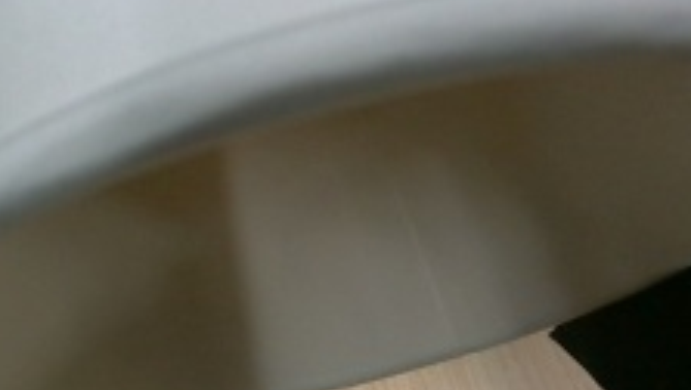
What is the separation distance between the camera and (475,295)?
0.314 ft

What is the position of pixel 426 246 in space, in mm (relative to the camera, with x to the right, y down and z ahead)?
(11, 7, 97)

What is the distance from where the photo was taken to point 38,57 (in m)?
0.038

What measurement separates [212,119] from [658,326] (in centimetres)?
6.6

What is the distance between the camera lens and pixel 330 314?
0.331 feet

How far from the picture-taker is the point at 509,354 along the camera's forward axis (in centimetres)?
23.8

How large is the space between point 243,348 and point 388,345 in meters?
0.021

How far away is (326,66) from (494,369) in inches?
8.54

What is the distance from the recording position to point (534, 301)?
0.298ft

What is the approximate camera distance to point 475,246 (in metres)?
0.093

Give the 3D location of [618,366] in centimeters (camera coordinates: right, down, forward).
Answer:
(3.2, 2.1, 8.9)

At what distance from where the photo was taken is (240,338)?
0.099 meters

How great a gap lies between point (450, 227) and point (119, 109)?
0.219ft

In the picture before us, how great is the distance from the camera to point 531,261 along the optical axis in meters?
0.089

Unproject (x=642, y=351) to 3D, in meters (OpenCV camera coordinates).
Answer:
(0.034, 0.018, 0.085)

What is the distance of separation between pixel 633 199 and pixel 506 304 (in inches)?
1.00

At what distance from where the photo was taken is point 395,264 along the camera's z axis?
99 mm
